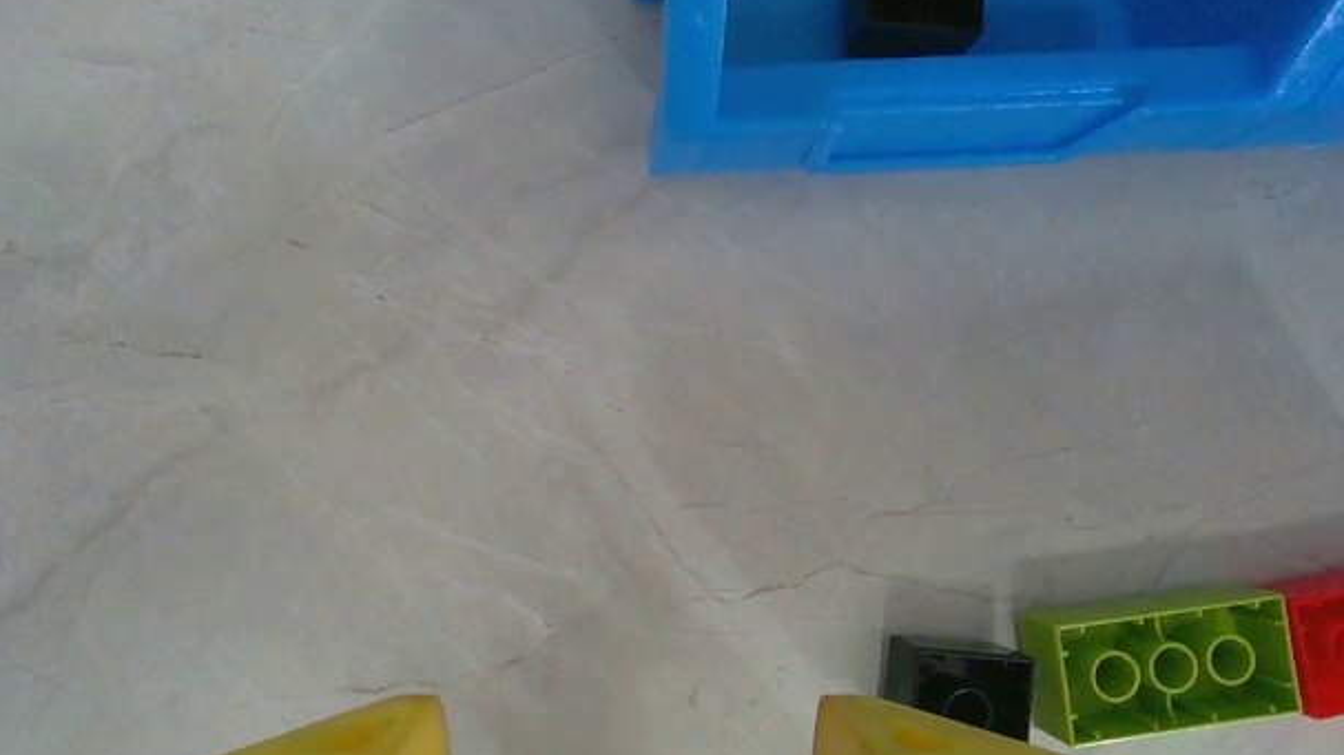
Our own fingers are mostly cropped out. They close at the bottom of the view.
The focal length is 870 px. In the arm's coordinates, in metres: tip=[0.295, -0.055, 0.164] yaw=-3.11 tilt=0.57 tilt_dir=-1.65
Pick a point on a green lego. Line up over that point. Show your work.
Green lego: pixel (1194, 656)
Where the gripper would land: (587, 604)
Gap right in the image ≈ 0.162 m
Gap up in the image ≈ -0.014 m
Image right, in the arm's axes = (cos(yaw), sin(yaw)) = (cos(-3.11), sin(-3.11)) = (-1.000, -0.032)
Image up, in the arm's axes = (-sin(yaw), cos(yaw)) = (0.032, -1.000)
Move = gap right × image right + gap up × image up = 0.162 × (-1.000, -0.032) + (-0.014) × (0.032, -1.000) = (-0.162, 0.009) m
New position = tip + move = (0.295, -0.055) + (-0.162, 0.009) = (0.133, -0.046) m
Length of the move = √((-0.162)² + 0.009²) = 0.162 m
Lined up before moving (within 0.02 m)? 0.162 ≥ 0.02, so no
